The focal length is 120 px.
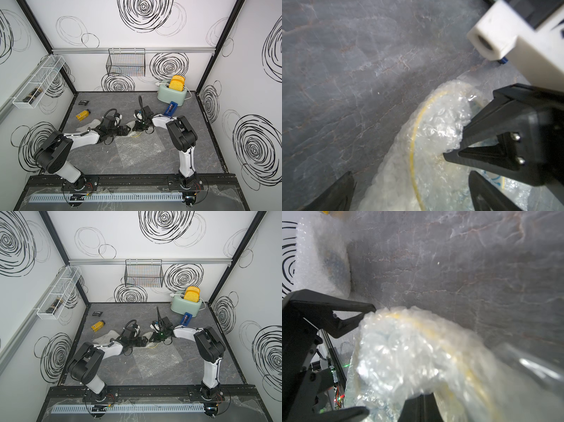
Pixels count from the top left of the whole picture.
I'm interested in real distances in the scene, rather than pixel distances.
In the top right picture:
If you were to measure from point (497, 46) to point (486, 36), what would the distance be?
0.033ft

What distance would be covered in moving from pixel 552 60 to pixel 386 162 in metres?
0.148

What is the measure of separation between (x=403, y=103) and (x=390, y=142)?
0.155ft

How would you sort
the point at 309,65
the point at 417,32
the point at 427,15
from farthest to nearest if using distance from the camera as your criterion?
the point at 427,15 > the point at 417,32 > the point at 309,65

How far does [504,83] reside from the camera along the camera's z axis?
305mm

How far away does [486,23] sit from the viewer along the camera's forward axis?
86 millimetres

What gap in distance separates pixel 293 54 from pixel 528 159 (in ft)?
0.695

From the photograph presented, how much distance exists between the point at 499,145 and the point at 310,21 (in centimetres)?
22.1

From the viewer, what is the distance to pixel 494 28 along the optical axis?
0.279ft

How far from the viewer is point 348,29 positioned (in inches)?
5.24

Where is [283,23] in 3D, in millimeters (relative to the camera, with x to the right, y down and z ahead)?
(-130, -72, 101)

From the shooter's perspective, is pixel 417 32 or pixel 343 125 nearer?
pixel 343 125

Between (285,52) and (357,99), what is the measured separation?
0.237 feet

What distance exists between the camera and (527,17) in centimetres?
8.2

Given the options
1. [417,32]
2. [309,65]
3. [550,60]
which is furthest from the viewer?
[417,32]

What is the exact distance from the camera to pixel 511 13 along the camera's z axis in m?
0.085

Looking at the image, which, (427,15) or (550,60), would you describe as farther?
(427,15)

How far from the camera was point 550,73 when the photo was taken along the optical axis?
0.085 metres

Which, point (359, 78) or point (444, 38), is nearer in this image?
point (359, 78)

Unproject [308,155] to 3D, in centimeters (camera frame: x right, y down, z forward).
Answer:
(-9.7, 3.9, 9.4)

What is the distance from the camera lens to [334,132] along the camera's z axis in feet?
0.350

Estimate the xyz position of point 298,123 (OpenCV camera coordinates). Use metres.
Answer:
(-0.107, 0.014, 0.094)

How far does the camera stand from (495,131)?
0.100 m
